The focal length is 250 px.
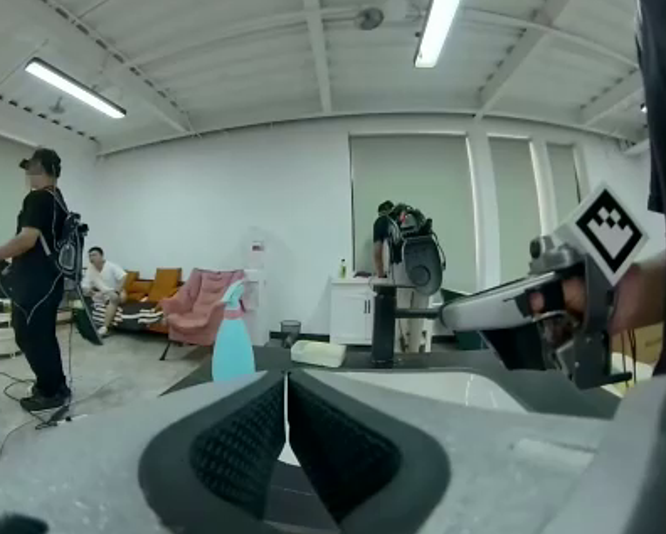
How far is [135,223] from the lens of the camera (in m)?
2.955

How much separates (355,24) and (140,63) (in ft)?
6.733

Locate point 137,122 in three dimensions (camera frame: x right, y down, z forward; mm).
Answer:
(-2669, -2033, 2557)

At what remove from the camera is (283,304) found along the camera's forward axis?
294.6cm

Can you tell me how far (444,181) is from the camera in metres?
3.027

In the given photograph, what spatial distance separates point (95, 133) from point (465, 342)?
571.7cm

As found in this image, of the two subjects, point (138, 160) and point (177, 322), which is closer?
point (177, 322)

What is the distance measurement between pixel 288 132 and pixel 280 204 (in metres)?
0.967

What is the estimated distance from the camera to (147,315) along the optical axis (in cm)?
231.8

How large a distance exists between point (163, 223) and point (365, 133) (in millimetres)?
2943

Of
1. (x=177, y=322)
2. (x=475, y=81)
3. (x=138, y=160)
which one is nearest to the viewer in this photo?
(x=177, y=322)

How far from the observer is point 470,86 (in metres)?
2.493

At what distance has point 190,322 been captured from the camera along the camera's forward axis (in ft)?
6.579

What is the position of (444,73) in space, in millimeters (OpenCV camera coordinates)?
(1293, -2035, 2280)

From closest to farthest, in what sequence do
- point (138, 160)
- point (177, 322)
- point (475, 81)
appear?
point (177, 322) → point (475, 81) → point (138, 160)

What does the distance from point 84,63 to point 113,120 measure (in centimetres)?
158.5

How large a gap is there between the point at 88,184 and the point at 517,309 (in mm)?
4883

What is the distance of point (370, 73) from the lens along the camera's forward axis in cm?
230.4

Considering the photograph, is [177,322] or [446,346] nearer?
[177,322]

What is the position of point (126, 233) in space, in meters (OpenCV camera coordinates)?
(-2.997, -0.465, 2.955)

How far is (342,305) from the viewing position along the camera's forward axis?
8.004 feet

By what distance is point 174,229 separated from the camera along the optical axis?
9.726 feet
